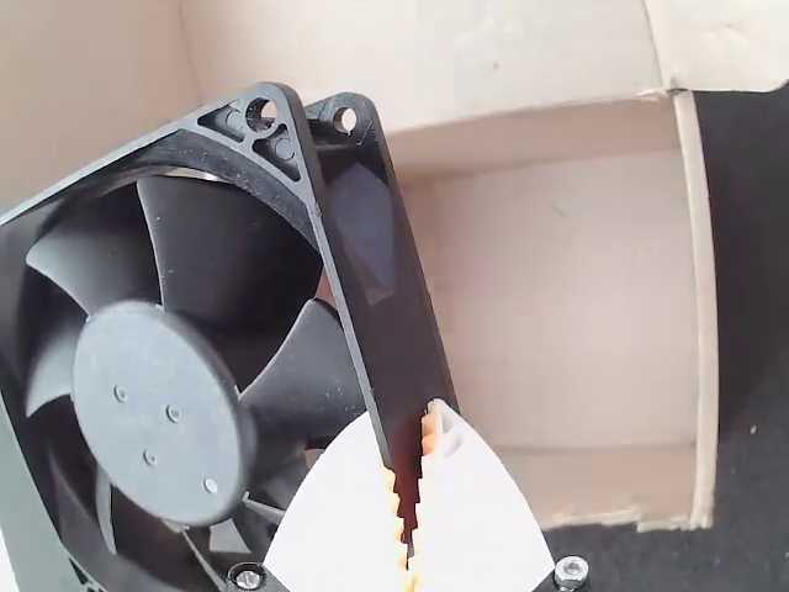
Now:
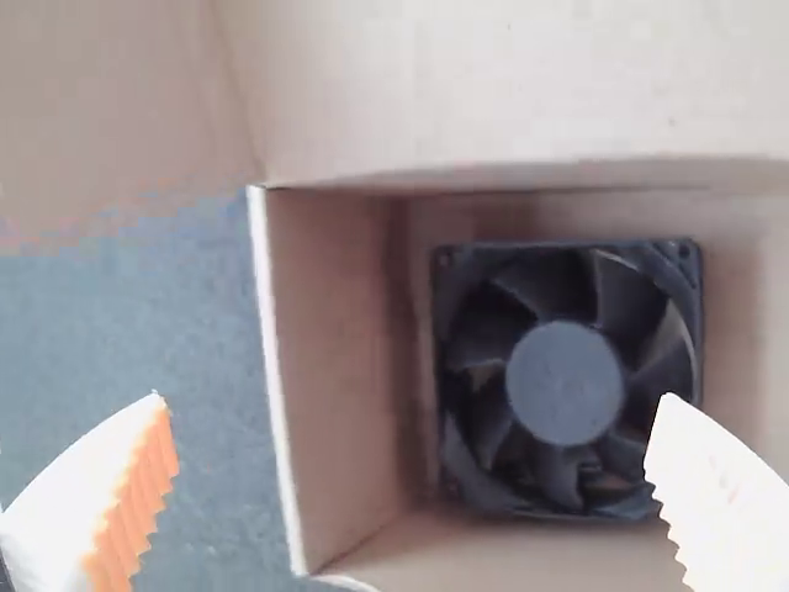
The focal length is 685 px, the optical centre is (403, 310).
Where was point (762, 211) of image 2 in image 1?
[630, 166]
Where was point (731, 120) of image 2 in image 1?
[538, 75]
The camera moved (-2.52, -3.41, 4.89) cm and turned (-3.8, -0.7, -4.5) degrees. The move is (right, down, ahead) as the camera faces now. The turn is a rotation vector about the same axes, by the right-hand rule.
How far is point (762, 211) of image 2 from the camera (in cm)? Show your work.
Match in image 1: (630, 166)
Lens distortion: too large to triangulate
Depth ≈ 20.6 cm
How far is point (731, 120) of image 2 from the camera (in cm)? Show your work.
Match in image 1: (538, 75)
Lens distortion: too large to triangulate
Depth ≈ 12.6 cm
